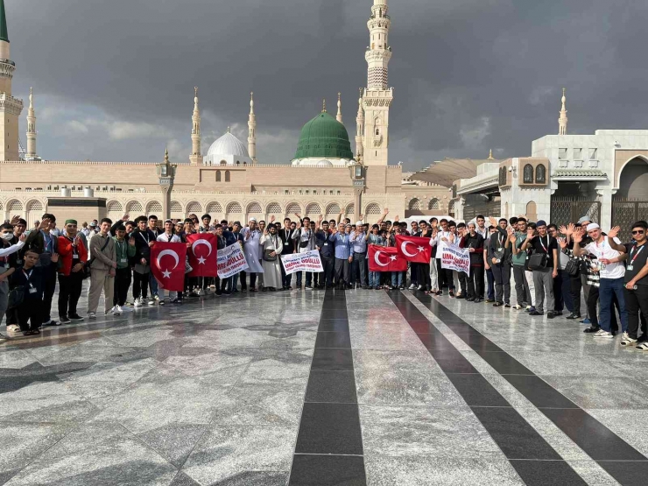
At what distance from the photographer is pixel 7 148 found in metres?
54.6

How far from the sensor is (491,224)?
29.3ft

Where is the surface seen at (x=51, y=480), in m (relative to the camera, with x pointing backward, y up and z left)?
(-2.48, -1.14, 1.32)

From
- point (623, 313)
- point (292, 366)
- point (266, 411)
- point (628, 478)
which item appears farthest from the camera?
point (623, 313)

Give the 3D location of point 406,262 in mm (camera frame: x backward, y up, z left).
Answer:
(-10562, -396, -1700)

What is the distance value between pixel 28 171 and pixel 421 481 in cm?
5958

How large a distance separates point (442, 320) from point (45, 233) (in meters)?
5.35

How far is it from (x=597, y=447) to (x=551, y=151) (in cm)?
1696

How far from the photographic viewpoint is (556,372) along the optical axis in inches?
176

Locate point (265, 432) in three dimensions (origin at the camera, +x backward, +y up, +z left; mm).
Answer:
(-3094, -1138, 350)

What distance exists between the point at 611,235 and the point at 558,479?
4293 mm

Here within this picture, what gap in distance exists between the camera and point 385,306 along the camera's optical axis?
8266 mm

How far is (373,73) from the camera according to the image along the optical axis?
51969 mm

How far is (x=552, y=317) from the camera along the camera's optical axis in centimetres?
740

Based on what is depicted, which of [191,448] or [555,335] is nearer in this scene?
[191,448]

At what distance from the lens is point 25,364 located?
4582 millimetres

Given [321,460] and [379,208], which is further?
[379,208]

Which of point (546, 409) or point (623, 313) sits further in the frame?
point (623, 313)

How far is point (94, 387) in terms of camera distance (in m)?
3.92

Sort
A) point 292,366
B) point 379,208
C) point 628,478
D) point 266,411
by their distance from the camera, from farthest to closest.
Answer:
point 379,208 > point 292,366 > point 266,411 > point 628,478

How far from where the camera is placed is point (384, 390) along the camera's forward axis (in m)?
3.91

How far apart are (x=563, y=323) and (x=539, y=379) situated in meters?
3.04

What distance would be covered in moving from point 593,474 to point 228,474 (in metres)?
1.85
